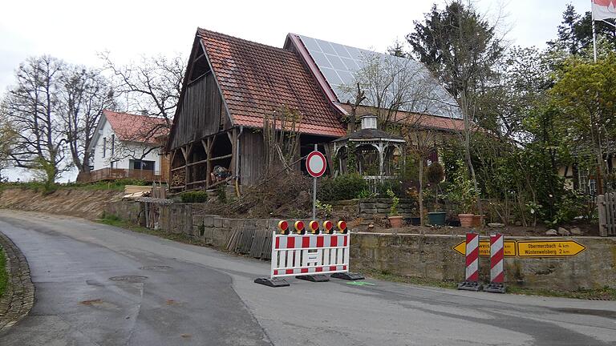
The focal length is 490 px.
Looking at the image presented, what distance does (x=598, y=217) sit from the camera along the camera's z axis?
36.1 feet

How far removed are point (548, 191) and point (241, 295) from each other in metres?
8.27

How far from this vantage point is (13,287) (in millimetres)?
9055

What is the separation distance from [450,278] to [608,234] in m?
3.42

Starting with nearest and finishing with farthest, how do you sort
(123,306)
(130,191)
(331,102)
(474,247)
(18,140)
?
1. (123,306)
2. (474,247)
3. (331,102)
4. (130,191)
5. (18,140)

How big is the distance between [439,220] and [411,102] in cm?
1254

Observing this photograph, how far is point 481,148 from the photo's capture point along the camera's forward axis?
15.8 metres

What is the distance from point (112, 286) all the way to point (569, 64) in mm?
11627

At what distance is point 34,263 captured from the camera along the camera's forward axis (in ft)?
39.8

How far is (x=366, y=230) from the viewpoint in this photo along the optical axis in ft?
45.3

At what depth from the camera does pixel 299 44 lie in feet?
96.7

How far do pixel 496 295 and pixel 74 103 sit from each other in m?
51.4

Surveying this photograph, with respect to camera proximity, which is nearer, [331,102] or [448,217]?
[448,217]

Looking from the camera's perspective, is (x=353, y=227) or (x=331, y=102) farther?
(x=331, y=102)

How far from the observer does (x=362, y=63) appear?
29.0 meters

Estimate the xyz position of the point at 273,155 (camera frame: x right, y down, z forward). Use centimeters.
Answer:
(-135, -68, 1950)

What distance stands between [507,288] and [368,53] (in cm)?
2120

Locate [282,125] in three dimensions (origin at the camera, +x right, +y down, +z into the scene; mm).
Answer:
(-1035, -1956, 20172)

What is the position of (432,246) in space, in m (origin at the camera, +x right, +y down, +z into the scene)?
(2.85, 1.68, 11.24)

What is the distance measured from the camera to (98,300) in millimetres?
7926

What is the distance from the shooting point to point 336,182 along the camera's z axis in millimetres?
16938

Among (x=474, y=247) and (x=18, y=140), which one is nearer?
(x=474, y=247)

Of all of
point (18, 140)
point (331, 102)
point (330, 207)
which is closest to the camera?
point (330, 207)
